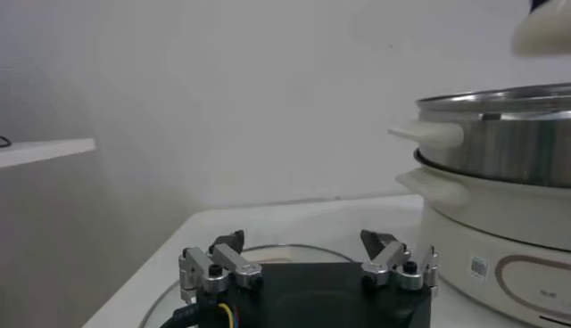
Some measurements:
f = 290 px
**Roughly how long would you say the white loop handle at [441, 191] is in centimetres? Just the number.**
8.4

